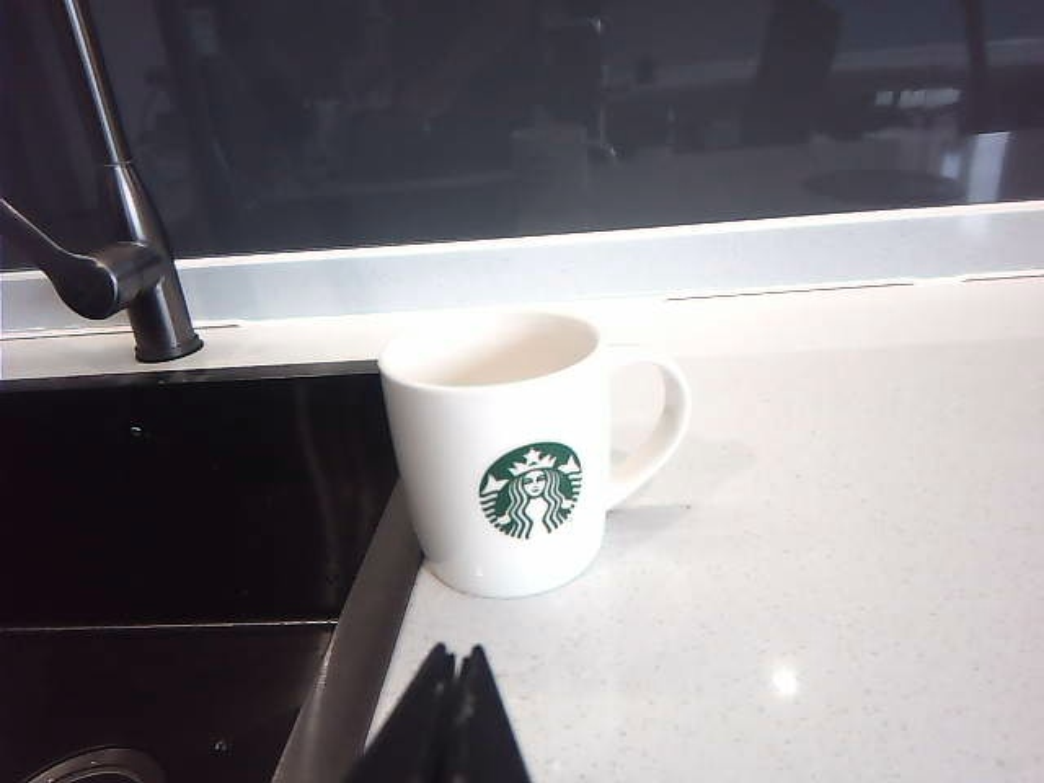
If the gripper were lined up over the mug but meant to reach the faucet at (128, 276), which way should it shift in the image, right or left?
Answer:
left
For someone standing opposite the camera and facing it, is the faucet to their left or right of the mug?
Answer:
right
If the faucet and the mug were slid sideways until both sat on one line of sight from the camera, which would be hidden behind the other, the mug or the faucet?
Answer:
the faucet
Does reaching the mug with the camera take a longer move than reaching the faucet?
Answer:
no
